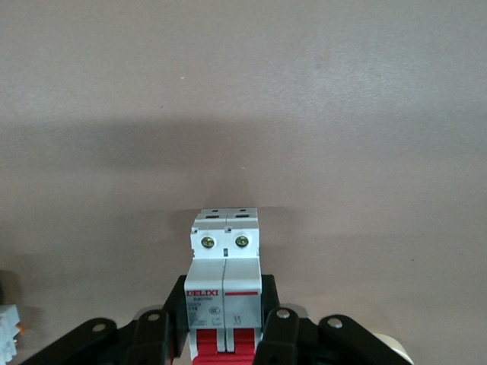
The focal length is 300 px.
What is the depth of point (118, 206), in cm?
19.1
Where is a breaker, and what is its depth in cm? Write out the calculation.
Pixel: (224, 280)
Endpoints: (184, 286), (261, 285)
Span in pixels = sqrt((261 - 184)^2 + (286 - 285)^2) = 77 px
True span ≈ 3.6 cm
Distance from the camera = focal length * true span / span in pixels = 300 * 3.6 / 77 = 14.0 cm
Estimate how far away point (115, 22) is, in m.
0.165
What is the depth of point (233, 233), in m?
0.157
